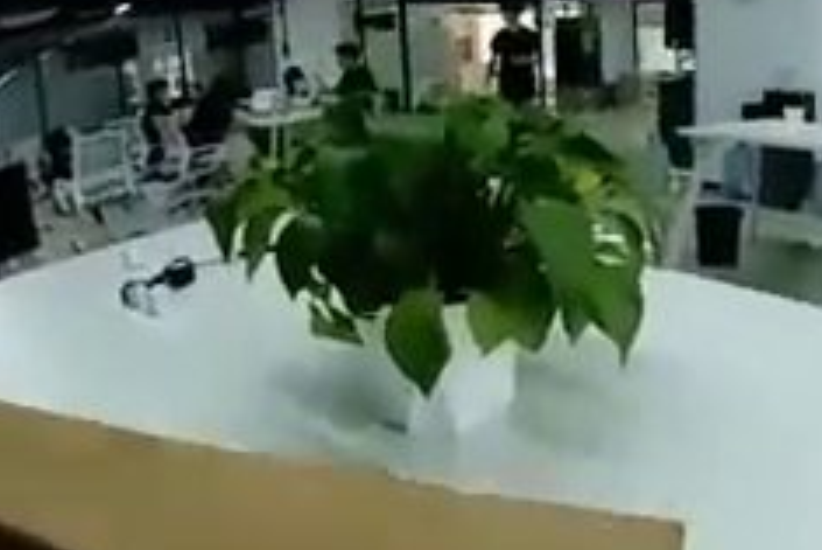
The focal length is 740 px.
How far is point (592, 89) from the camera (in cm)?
555.1
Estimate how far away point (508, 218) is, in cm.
53.9
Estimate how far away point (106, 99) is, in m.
5.64
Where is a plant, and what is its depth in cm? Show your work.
Position in the image: (487, 204)
Endpoints: (430, 117), (430, 390)
Apparent size = 390 - 117 = 273 px
Real size ≈ 19.3 cm
Depth = focal length * real size / apparent size = 740 * 19.3 / 273 = 52.3 cm
